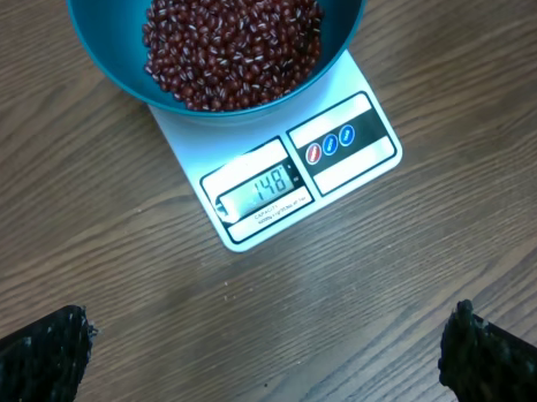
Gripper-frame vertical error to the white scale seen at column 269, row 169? 3 cm down
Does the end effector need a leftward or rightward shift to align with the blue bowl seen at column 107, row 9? Left
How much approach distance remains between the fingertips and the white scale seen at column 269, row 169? ~19 cm
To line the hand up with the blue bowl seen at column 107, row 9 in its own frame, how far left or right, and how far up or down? 10 cm left, 7 cm up
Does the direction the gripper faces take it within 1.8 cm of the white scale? Nope
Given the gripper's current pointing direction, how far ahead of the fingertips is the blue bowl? ~19 cm
